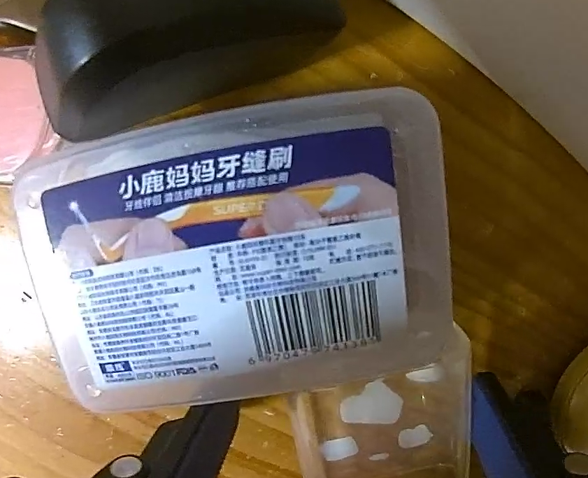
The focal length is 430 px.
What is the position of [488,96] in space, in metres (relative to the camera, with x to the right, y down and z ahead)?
(0.052, -0.040, 0.104)

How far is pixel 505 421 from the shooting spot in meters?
0.09

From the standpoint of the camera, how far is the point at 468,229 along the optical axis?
0.11 m

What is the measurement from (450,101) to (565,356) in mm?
93

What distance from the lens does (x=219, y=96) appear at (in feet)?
0.33

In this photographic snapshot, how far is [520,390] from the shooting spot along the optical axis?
0.398ft

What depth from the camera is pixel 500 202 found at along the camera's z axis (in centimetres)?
11.0

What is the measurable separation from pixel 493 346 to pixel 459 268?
0.097 feet

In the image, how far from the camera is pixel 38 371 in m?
0.12

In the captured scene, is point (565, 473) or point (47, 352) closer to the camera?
point (565, 473)

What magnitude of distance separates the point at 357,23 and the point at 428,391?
10.4 cm

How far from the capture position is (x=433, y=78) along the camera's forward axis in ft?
0.34

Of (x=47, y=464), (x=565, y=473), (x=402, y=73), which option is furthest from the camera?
(x=47, y=464)

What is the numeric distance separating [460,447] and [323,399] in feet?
0.16

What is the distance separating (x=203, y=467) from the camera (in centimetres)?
9.0

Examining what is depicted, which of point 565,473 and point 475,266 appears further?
point 475,266

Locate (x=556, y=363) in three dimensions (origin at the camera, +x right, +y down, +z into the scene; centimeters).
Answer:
(8.8, 4.1, 12.1)

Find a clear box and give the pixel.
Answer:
(389, 460)
